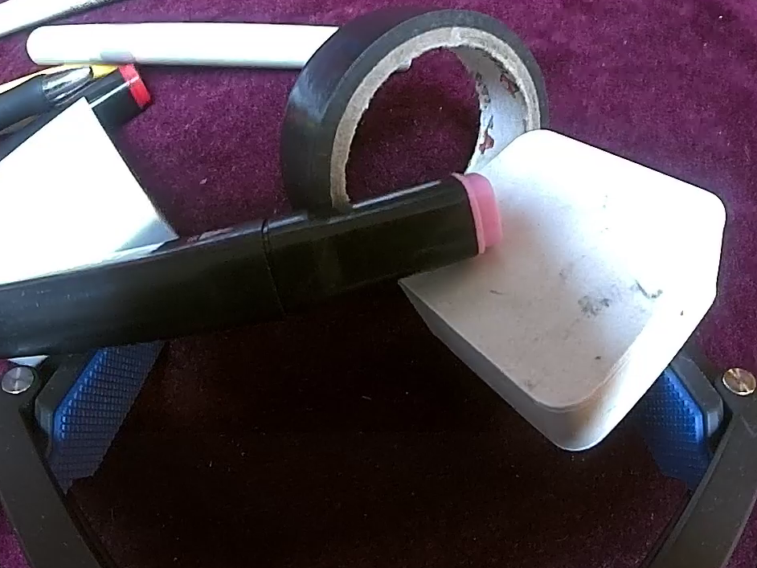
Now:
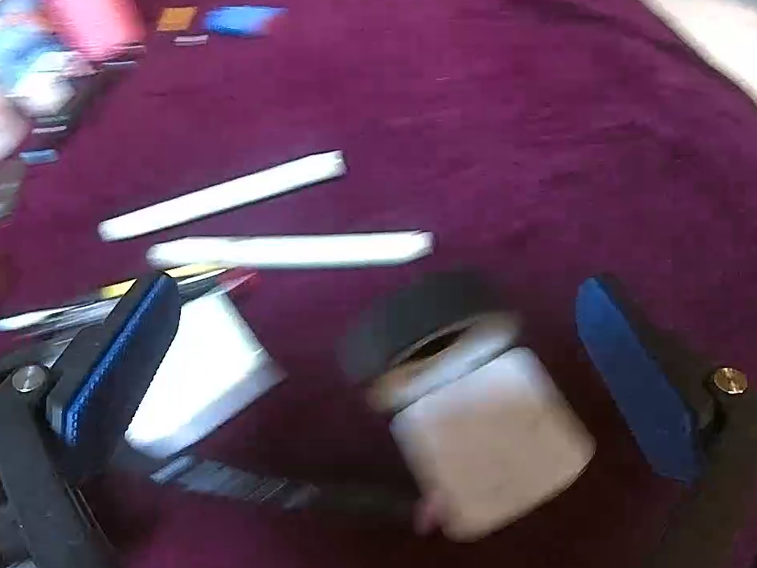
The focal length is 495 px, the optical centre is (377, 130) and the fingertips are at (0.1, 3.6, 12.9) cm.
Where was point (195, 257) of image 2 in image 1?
[76, 55]
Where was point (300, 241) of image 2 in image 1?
[220, 30]
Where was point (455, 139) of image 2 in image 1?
out of view
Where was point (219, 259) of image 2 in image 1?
[106, 56]
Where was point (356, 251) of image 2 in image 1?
[298, 48]
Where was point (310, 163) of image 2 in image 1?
out of view
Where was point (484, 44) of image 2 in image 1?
out of view
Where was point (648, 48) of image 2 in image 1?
out of view
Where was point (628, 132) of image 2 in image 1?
out of view
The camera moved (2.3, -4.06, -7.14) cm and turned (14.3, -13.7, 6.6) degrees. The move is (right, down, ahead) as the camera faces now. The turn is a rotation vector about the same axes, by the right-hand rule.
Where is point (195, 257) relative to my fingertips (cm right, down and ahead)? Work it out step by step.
Match in image 1: (76, 55)
Lens distortion: too large to triangulate
Depth: about 22.0 cm
Right of the camera: about -8.7 cm
Down from the camera: about 6.1 cm
From the fingertips = (right, down, depth) - fingertips = (-8.7, 6.1, 22.0) - (0.1, 3.6, 12.9) = (-8.8, 2.5, 9.1) cm
Would the fingertips close on that exact spot? no
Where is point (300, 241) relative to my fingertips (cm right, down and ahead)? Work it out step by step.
Match in image 1: (220, 30)
Lens distortion: too large to triangulate
Depth: about 22.0 cm
Right of the camera: about -3.5 cm
Down from the camera: about 5.1 cm
From the fingertips = (right, down, depth) - fingertips = (-3.5, 5.1, 22.0) - (0.1, 3.6, 12.9) = (-3.6, 1.5, 9.1) cm
Would the fingertips close on that exact spot? no
